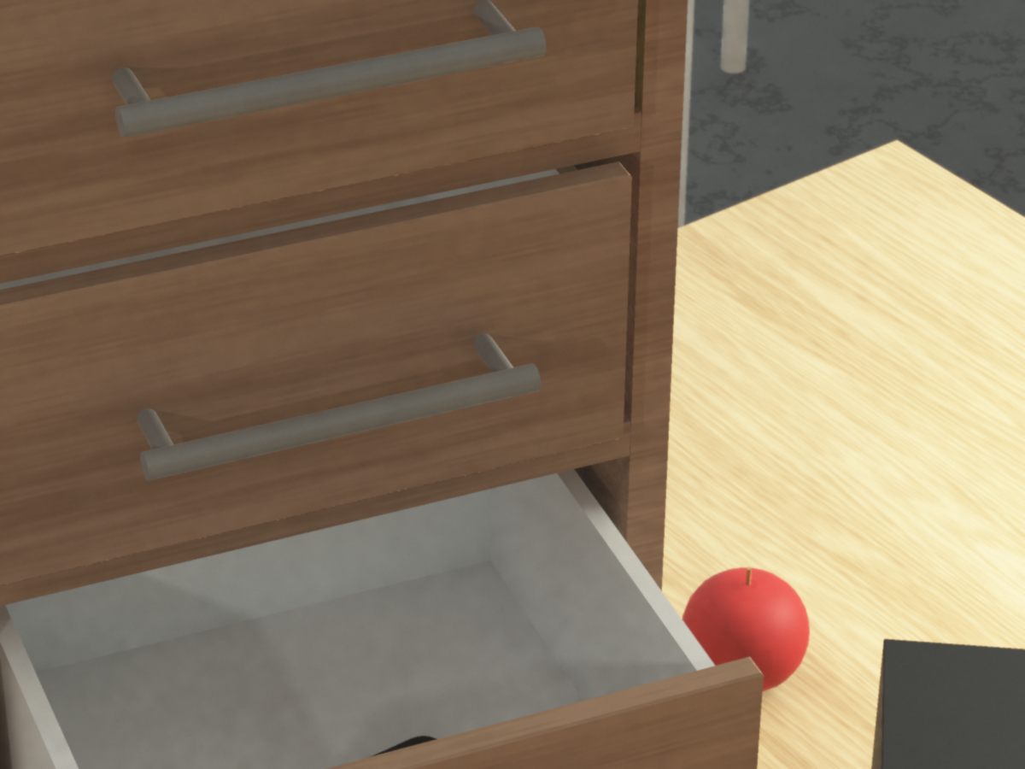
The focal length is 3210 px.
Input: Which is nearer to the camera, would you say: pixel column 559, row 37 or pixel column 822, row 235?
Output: pixel column 559, row 37
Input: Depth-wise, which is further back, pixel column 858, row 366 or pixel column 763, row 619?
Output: pixel column 858, row 366
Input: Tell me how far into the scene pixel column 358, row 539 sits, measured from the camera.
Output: 4.8 feet
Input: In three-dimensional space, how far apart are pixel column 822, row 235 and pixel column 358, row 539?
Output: 2.2 feet
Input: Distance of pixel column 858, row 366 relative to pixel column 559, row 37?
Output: 2.5 feet
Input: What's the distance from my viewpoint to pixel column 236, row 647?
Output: 4.7 feet
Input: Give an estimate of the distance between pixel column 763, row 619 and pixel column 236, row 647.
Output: 1.1 feet
